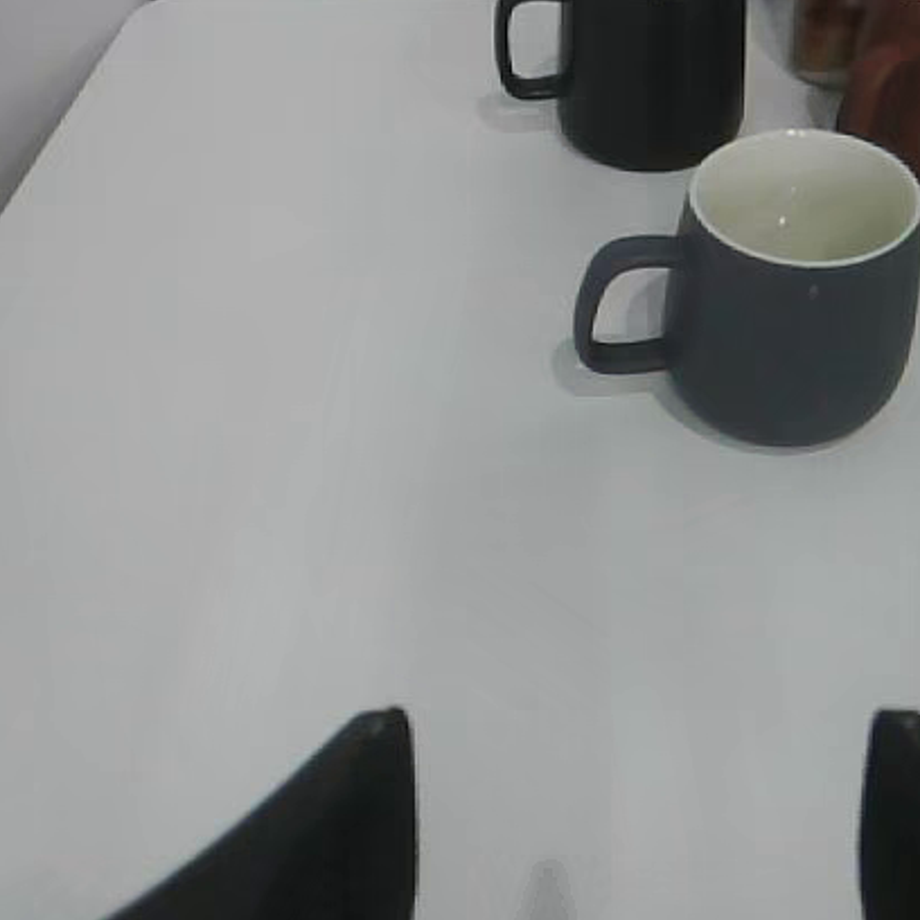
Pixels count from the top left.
* **glossier black mug position in the image:** 634,77
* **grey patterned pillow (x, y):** no grey patterned pillow in this image
* **pixel of the black cup:** 792,292
